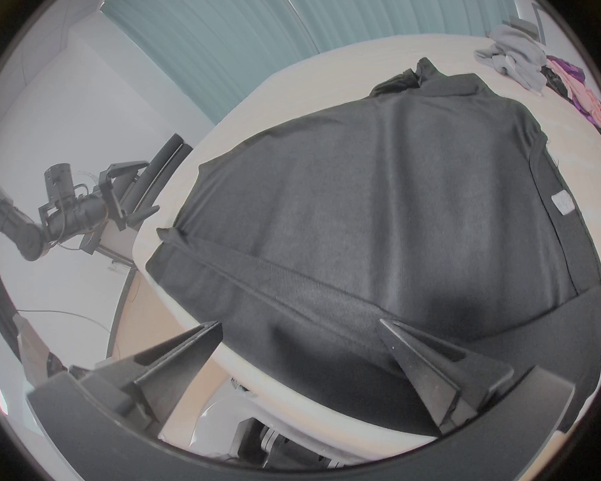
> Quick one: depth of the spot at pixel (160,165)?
1460 millimetres
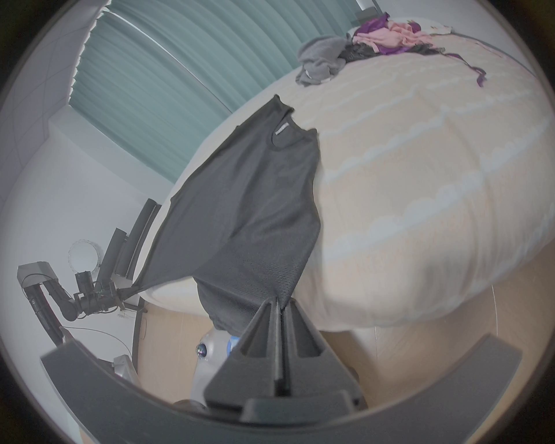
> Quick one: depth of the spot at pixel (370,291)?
84 millimetres
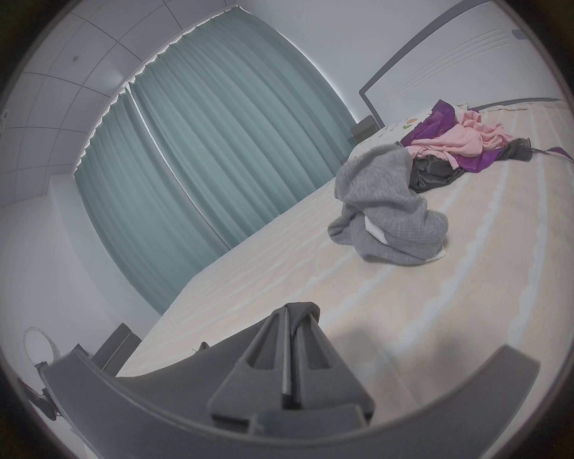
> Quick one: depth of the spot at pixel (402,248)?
148 millimetres
